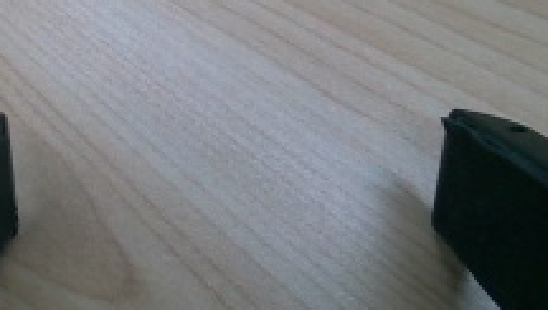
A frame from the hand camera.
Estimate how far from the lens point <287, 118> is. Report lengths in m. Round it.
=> Point <287, 118> sits about 0.12 meters away.
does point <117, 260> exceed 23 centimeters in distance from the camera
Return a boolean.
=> False
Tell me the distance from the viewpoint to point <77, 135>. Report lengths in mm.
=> I'd say 107 millimeters.
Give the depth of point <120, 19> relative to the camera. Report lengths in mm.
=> 119 millimeters.
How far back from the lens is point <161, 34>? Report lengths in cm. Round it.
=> Point <161, 34> sits about 12 centimeters away.
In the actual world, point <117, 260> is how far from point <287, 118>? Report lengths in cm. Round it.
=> Somewhere around 4 centimeters.
